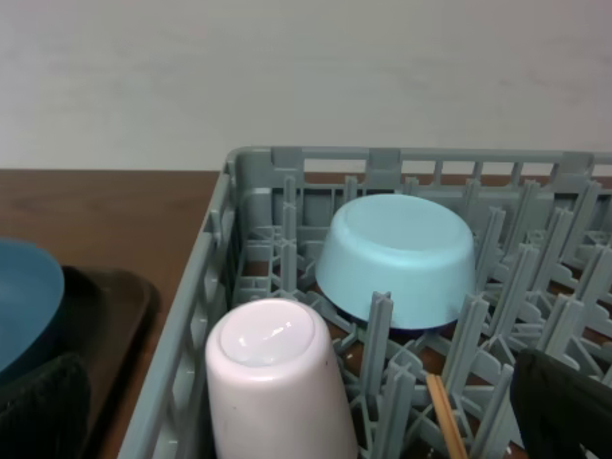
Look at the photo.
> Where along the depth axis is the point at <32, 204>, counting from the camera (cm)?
51.3 cm
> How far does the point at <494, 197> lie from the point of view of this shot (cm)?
42.8 cm
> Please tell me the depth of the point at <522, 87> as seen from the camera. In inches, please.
22.2 in
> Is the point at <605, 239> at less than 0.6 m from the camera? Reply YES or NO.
YES
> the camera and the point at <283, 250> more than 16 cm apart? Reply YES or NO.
YES
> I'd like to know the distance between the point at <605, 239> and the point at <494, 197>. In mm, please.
124 mm
